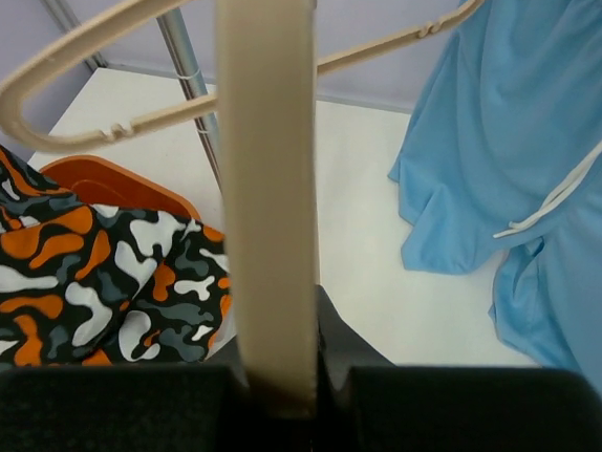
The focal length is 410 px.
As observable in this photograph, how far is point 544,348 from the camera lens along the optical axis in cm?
50.1

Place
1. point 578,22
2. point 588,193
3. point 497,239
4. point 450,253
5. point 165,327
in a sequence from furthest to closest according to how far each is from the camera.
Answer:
point 450,253 → point 497,239 → point 165,327 → point 588,193 → point 578,22

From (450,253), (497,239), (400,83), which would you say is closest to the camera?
(497,239)

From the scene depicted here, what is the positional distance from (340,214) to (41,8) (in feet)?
2.259

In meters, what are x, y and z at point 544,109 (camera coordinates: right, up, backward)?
(0.228, 0.109, -0.383)

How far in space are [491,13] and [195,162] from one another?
51.3 cm

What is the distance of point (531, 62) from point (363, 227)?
0.323 metres

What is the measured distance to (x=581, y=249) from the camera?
0.404 m

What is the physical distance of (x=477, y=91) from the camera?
1.517 feet

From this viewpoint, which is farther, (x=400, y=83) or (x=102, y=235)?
(x=400, y=83)

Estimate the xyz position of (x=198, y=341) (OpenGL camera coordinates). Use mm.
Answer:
(-104, -117, -414)

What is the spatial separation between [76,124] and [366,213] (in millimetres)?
599

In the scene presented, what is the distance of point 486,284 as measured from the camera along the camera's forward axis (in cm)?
57.3

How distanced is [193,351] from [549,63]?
0.426m

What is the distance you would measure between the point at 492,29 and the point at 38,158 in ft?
2.568

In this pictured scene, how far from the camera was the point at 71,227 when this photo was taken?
1.188ft

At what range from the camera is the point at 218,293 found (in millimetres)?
438

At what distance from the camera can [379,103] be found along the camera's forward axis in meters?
0.758

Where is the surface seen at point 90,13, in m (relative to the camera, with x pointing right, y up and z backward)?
(-0.407, 0.412, -0.804)

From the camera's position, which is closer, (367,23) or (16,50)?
(367,23)

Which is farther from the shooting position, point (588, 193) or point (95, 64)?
point (95, 64)

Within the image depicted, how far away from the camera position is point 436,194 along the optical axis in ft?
2.055

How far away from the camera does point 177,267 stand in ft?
1.440
